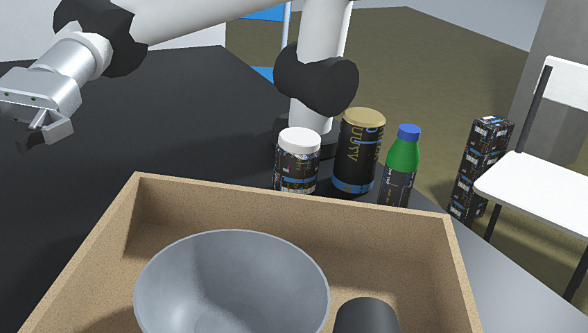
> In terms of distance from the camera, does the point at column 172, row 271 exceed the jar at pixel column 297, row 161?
nope
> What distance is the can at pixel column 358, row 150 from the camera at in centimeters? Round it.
75 cm
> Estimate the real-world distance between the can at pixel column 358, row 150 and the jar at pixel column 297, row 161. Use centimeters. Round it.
10 cm
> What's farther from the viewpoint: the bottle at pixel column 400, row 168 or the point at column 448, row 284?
the bottle at pixel column 400, row 168
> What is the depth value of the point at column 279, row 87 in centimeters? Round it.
88 cm
